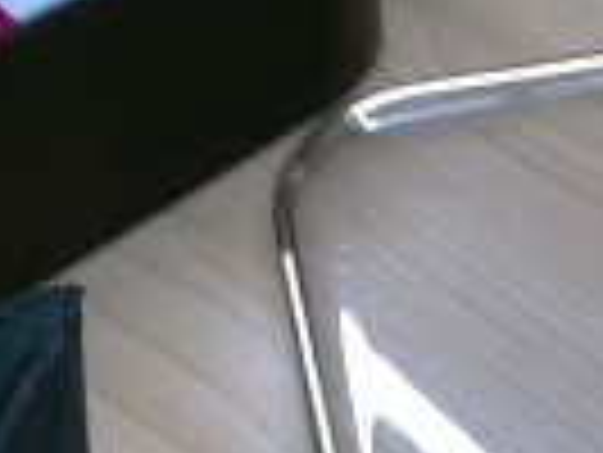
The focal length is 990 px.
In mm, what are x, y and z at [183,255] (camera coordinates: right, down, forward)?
(-27, 7, 227)

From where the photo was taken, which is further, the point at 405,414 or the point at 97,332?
the point at 97,332

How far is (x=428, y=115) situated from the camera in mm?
251

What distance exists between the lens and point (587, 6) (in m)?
0.275

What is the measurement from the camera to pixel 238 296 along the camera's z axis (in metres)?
0.217

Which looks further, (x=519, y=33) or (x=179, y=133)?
(x=519, y=33)

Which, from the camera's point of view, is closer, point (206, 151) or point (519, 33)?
point (206, 151)

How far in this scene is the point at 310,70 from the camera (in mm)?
243

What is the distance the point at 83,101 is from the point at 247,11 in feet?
0.138

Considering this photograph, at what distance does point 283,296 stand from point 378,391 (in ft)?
0.108

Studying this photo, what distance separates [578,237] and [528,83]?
5.4 cm

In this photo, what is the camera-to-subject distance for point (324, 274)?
21.9 centimetres

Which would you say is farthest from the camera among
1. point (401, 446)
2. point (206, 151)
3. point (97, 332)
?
point (206, 151)

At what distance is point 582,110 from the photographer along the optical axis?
24.7 cm

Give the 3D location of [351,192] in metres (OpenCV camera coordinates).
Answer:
(0.012, -0.008, 0.235)

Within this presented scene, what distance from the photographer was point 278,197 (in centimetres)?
23.6

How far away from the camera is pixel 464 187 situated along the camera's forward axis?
232 millimetres

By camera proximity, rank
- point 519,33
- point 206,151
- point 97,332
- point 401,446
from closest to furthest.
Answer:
point 401,446, point 97,332, point 206,151, point 519,33

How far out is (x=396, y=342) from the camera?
0.671 ft

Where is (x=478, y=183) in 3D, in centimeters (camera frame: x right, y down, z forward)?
(4.1, -1.0, 23.4)

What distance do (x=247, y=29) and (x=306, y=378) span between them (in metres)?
0.079

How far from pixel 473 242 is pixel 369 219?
2.5cm

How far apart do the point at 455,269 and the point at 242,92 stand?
0.064m
